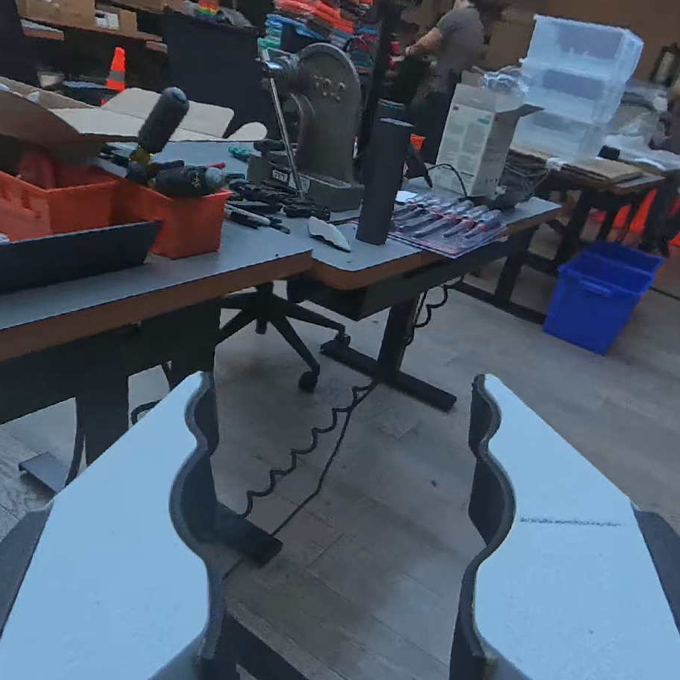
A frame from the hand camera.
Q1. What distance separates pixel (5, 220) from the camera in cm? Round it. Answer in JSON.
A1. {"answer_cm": 71}

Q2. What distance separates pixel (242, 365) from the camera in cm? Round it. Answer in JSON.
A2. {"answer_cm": 215}

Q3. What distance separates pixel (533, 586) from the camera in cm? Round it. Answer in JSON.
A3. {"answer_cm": 7}

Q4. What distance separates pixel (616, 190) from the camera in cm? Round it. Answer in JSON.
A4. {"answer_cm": 279}

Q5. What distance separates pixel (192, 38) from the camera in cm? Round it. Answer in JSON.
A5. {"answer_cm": 192}

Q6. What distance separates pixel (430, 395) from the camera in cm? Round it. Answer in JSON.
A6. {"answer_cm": 214}

